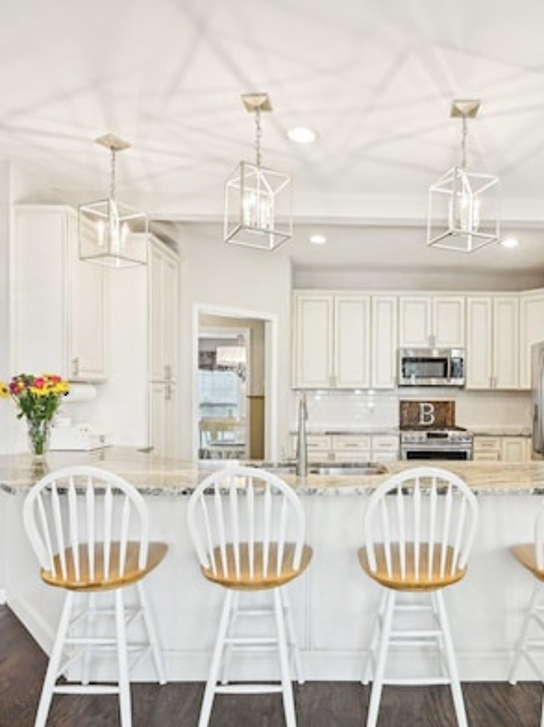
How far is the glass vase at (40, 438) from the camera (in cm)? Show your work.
Endpoints: (39, 419), (39, 456)
Real span: about 20.1 cm
Apparent span = 456 - 419 = 37 px
Focal length: about 570 px
Distance = focal length * real span / apparent span = 570 * 20.1 / 37 = 309.6 cm
